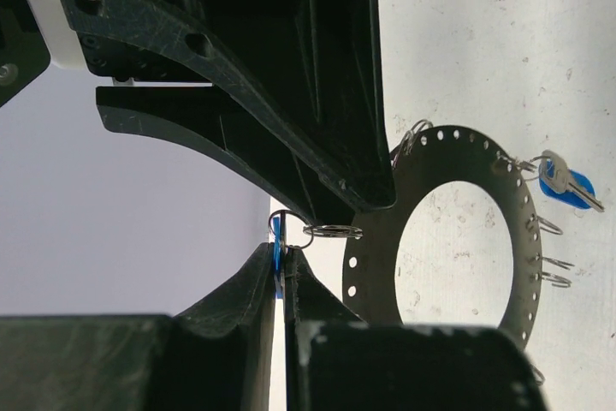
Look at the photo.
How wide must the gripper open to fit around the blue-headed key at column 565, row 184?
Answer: 0.027 m
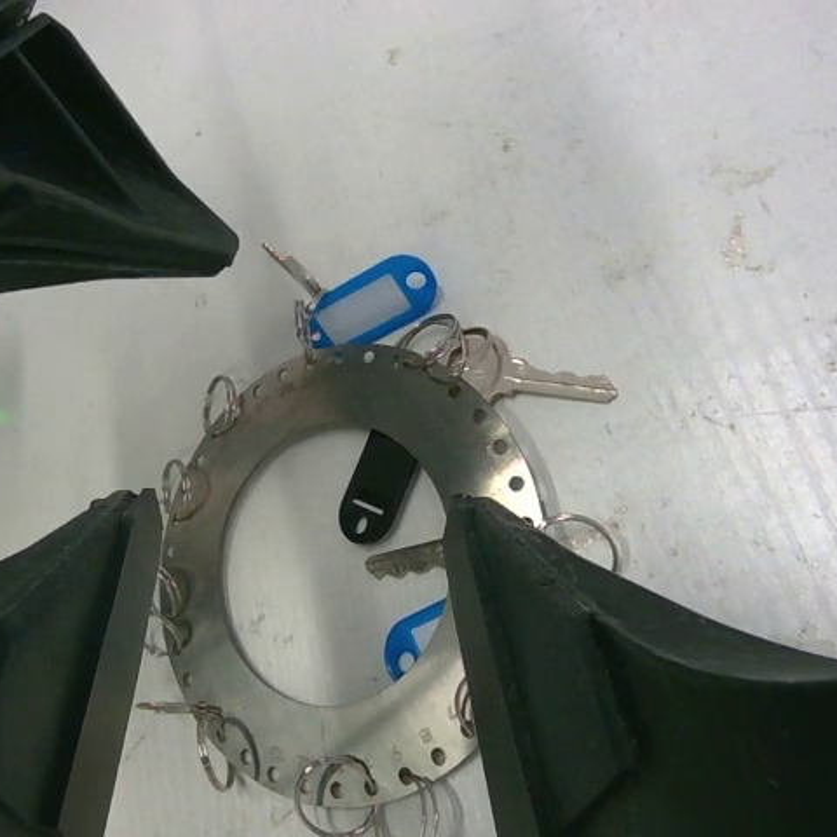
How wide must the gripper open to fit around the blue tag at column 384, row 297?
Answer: 0.021 m
